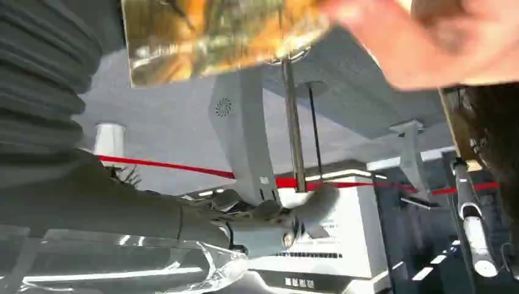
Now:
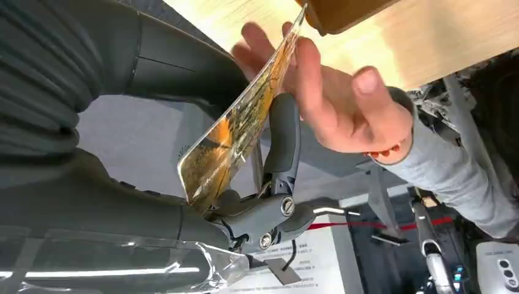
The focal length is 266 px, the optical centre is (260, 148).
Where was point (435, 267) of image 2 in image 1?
[473, 230]
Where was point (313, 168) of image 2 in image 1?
[343, 129]
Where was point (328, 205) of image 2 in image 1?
[355, 167]
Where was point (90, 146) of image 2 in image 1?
[126, 101]
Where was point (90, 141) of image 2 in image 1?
[126, 95]
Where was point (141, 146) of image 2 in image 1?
[174, 101]
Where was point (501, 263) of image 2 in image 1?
out of view
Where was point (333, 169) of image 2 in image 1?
[364, 131]
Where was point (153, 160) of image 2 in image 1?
[186, 116]
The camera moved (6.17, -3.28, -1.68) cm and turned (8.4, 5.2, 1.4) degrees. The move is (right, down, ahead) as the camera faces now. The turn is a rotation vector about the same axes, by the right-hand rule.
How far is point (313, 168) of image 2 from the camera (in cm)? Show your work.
In image 1: (343, 129)
Lens distortion: small
With the camera's turn undone = (343, 129) rotated by (-8.4, -5.2, -1.4) degrees = (317, 166)
Parallax in x = 317 − 313 = 4 px, too small to triangulate
Depth by eye ≈ 344.3 cm
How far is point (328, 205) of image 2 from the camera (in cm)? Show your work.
In image 1: (355, 167)
Lens distortion: small
With the camera's turn undone = (355, 167) rotated by (-8.4, -5.2, -1.4) degrees = (331, 204)
Parallax in x = 331 − 328 = 3 px, too small to triangulate
Depth by eye ≈ 546.2 cm
